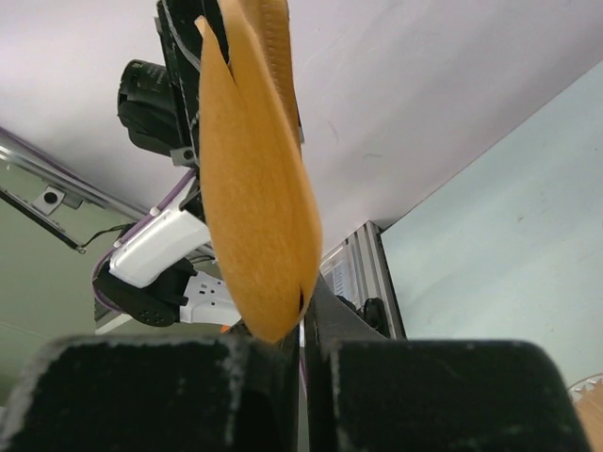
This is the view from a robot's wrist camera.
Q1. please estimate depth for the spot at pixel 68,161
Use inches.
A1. About 28.5 inches.

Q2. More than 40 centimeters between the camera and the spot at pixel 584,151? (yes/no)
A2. Yes.

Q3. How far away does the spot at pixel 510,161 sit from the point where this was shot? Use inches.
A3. About 23.8 inches.

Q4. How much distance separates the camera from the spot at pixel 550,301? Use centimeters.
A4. About 44.5 centimeters.

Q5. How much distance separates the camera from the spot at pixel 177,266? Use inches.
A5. About 20.4 inches.

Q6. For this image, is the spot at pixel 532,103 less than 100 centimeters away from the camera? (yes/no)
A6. Yes.

